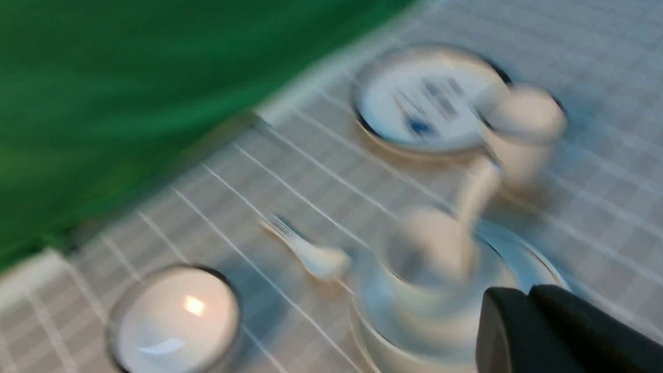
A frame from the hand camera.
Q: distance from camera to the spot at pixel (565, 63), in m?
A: 0.739 m
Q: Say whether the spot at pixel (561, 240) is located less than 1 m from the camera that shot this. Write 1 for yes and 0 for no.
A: 1
